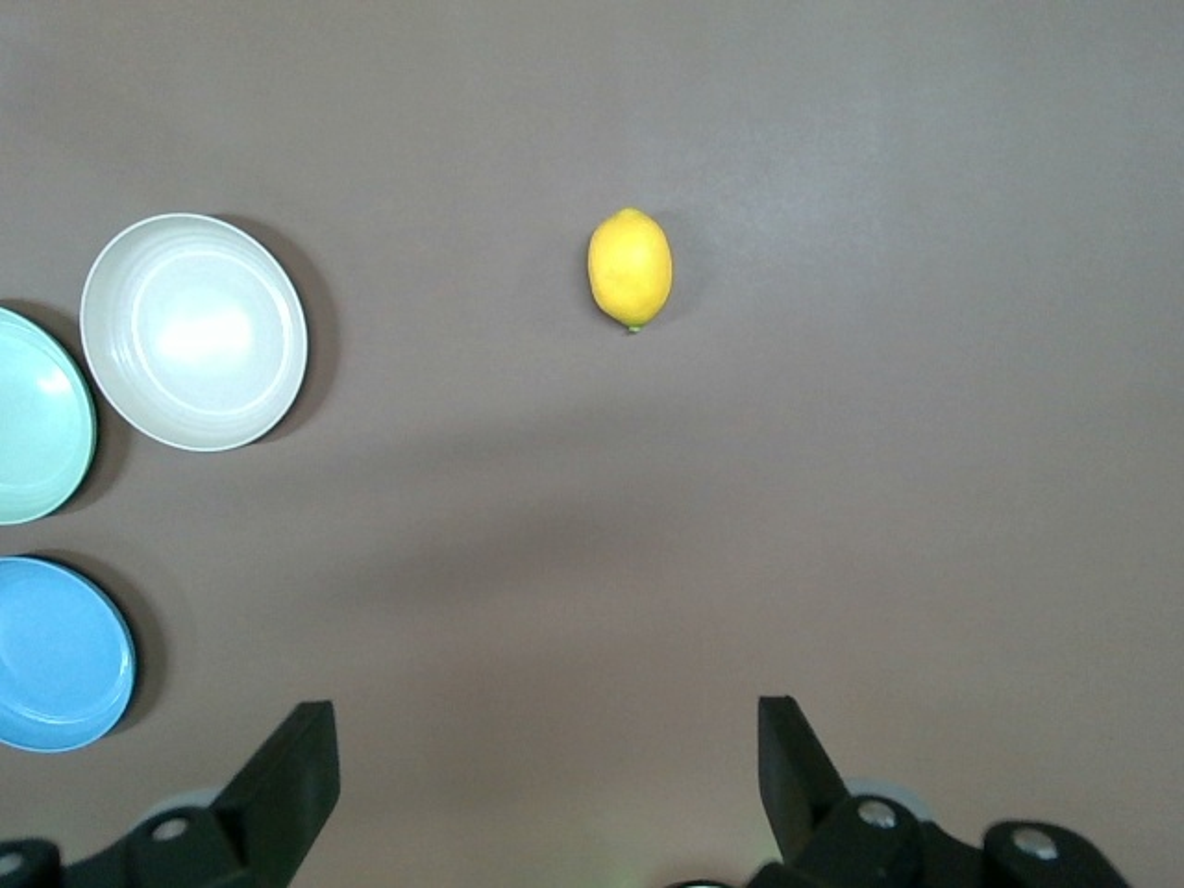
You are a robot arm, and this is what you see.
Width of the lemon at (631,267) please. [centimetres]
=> Around 7.6 centimetres.
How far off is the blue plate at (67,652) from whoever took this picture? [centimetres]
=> Around 67.5 centimetres.
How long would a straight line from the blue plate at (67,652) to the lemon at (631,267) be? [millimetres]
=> Around 640 millimetres.
